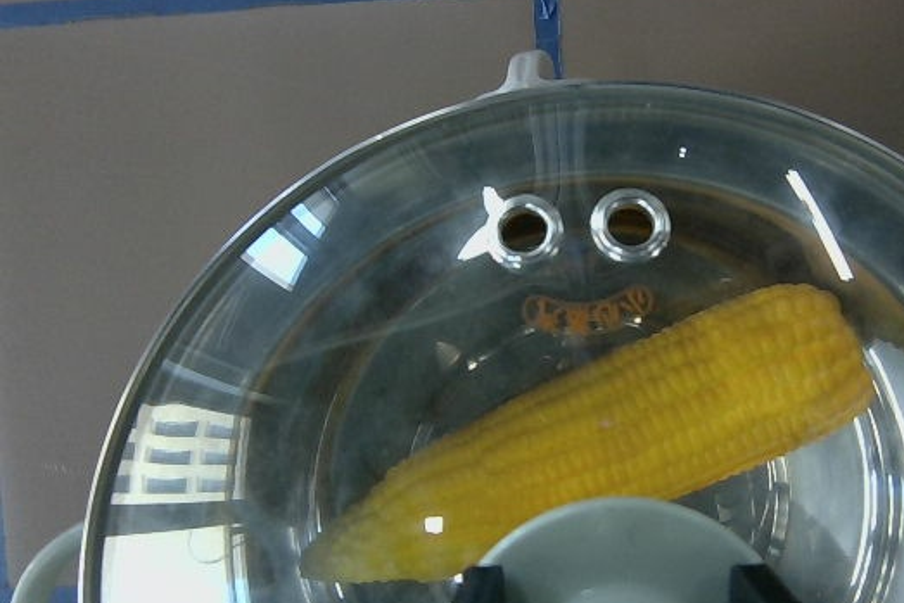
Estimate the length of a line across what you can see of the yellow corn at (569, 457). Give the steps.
Real span: about 17.2 cm
Endpoints: (305, 573), (853, 334)
Span in the image = sqrt((853 - 305)^2 + (573 - 334)^2) = 598 px
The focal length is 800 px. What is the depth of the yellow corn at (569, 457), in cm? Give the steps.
Depth = focal length * real span / span in the image = 800 * 17.2 / 598 = 23.0 cm
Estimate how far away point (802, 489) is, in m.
0.259
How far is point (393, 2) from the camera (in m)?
0.316
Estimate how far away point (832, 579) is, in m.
0.252
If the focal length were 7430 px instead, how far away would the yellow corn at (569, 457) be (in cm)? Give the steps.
Depth = focal length * real span / span in the image = 7430 * 17.2 / 598 = 213.7 cm
